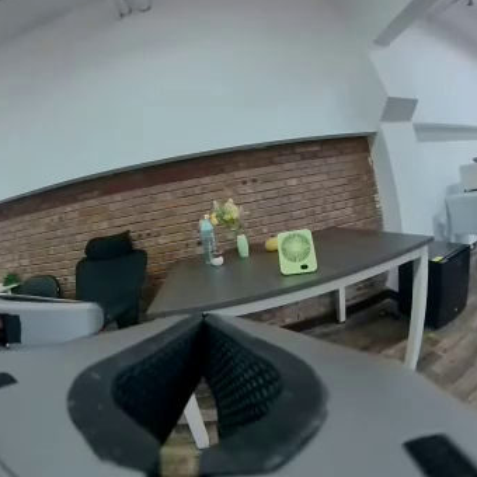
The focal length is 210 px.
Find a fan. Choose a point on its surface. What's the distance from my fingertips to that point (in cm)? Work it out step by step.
Where the fingertips would meet: pixel (196, 313), depth ≈ 10.7 cm
Fan: pixel (295, 253), depth ≈ 75.4 cm
Forward = object depth − fingertip depth = 75.4 − 10.7 = 64.7 cm
Right of the fingertips ≈ 32.6 cm
Down from the fingertips ≈ 9.3 cm
Distance = √(forward² + right² + down²) = √(64.7² + 32.6² + 9.3²) = 73.0 cm
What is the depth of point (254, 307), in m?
0.640
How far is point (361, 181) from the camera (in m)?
1.489
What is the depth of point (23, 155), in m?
1.250
